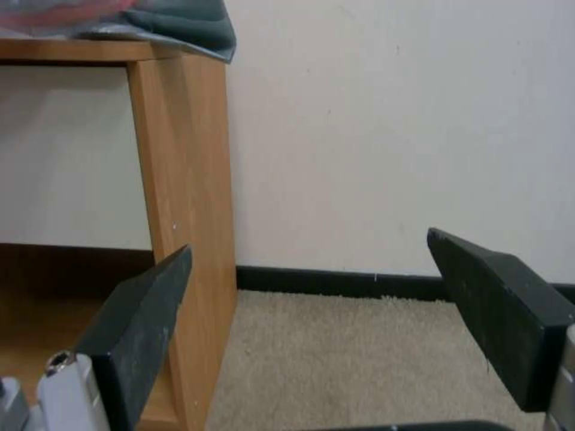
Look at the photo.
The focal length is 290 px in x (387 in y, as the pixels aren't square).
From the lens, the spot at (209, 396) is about 52.7 cm away.
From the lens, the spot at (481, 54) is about 56.2 cm away.
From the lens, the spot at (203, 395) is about 48.7 cm away.
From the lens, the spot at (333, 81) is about 59.2 cm away.
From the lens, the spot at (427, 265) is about 72.4 cm away.
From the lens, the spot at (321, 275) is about 75.5 cm away.
